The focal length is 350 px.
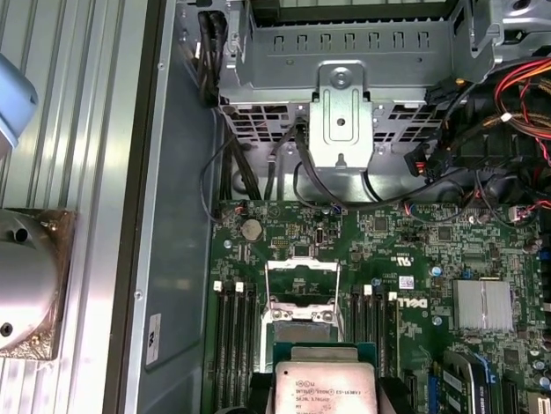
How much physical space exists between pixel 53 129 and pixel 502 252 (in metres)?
0.493

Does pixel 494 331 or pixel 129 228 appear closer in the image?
pixel 129 228

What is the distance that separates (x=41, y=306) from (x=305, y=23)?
14.51 inches

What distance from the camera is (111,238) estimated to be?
0.376 metres

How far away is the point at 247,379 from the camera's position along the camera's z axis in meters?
0.314

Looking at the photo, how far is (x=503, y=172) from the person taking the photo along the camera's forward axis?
0.290 meters

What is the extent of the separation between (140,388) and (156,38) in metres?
0.206

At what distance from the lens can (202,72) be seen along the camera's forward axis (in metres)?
0.278

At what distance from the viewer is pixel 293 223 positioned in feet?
1.110

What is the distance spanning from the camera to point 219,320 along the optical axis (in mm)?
326

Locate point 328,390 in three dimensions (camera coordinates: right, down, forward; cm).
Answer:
(1.9, 6.6, 12.3)

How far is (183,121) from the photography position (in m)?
0.255

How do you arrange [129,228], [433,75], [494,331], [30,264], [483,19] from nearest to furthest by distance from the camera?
[129,228]
[483,19]
[433,75]
[494,331]
[30,264]

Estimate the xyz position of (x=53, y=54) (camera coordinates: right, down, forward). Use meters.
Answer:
(-0.269, -0.185, 0.419)

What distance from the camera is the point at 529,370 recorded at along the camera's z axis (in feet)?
0.966

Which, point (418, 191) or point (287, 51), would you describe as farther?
point (418, 191)

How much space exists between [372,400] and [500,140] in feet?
0.735
